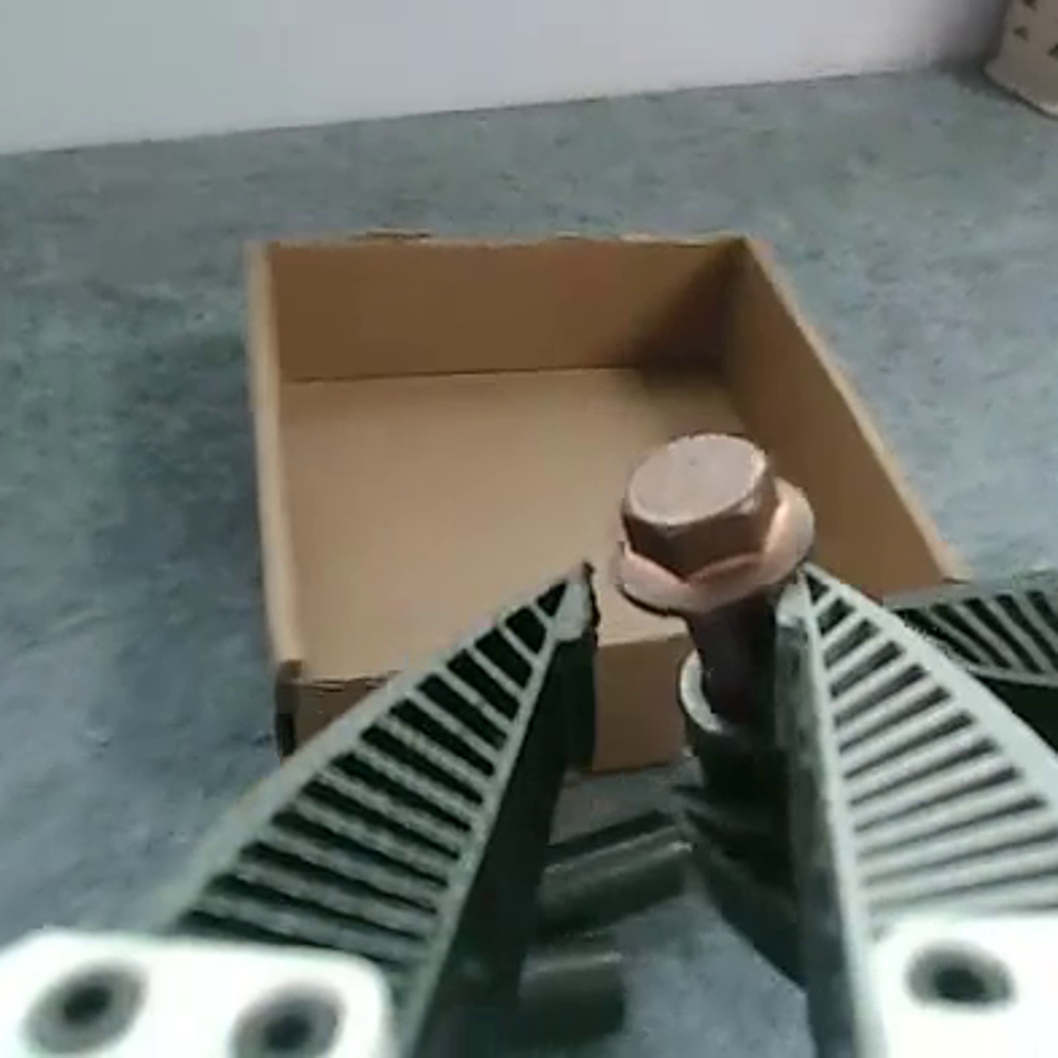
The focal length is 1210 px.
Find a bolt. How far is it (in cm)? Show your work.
Location: (712, 526)
Edge pixels: (619, 548), (775, 589)
Apparent size = √((775 − 619)² + (589 − 548)²) = 161 px
Physical size ≈ 1.6 cm
Depth = focal length × physical size / apparent size = 1210 × 1.6 / 161 = 12.0 cm
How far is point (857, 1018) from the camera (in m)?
0.073
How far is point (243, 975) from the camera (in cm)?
7.3
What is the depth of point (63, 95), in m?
0.445
